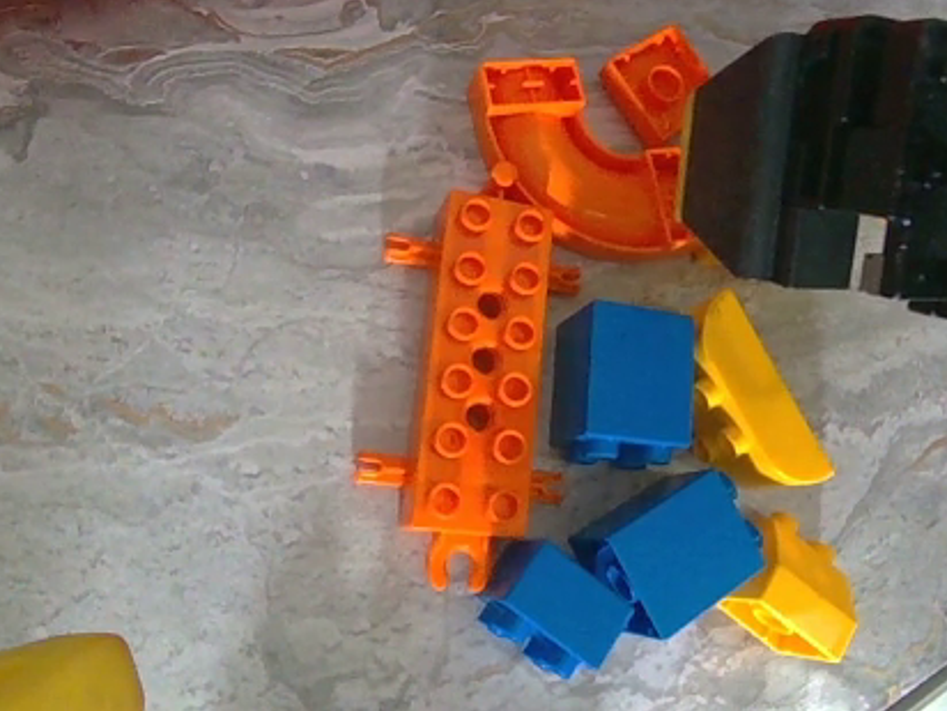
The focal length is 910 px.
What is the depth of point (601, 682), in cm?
26.2
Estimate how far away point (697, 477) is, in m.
0.253
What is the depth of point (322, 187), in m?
0.264
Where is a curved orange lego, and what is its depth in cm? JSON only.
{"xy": [610, 199], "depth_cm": 28.4}
